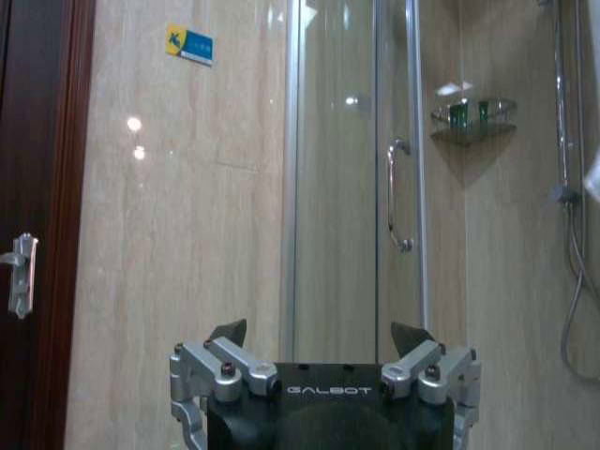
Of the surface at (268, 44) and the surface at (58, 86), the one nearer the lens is the surface at (58, 86).
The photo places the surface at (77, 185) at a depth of 68.3 cm.
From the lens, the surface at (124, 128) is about 75.2 cm away.
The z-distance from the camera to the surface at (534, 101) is 113.8 cm.
